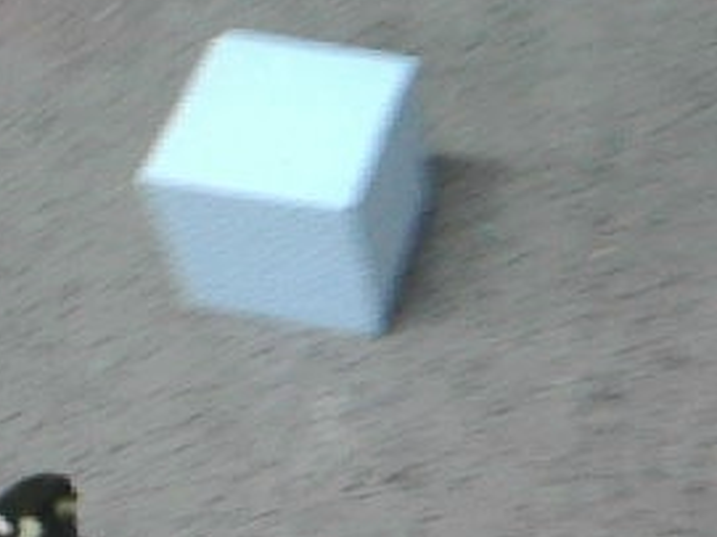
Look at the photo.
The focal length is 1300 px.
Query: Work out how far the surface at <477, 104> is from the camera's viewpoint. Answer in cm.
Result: 44.0 centimeters
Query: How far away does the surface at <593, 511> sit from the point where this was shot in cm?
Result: 34.1 centimeters
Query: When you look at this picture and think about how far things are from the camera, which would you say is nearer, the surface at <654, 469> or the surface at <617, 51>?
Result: the surface at <654, 469>
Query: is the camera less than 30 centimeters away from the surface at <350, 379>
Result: no
